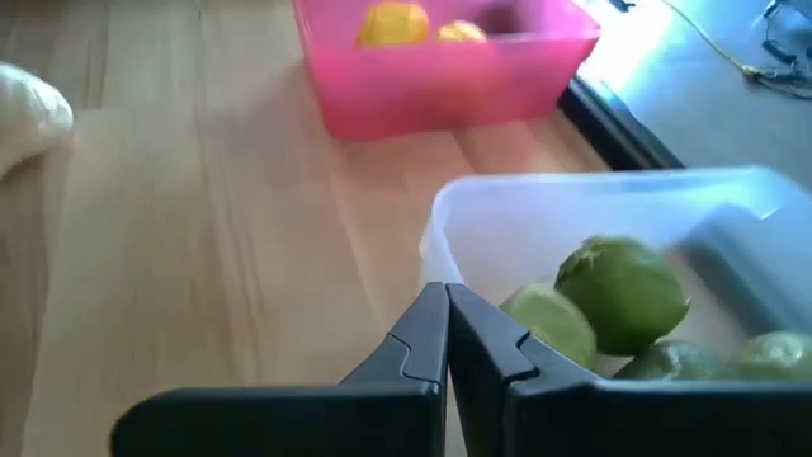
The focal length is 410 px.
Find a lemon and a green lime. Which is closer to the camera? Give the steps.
Lemon: pixel (396, 24), depth ≈ 27.0 cm
Green lime: pixel (615, 279), depth ≈ 16.2 cm
Compare the depths: 16.2 < 27.0
Closer: green lime
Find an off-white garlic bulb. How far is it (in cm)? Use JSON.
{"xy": [34, 108], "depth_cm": 20.6}
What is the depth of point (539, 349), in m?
0.07
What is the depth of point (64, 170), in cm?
22.1
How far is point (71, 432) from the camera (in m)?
0.15
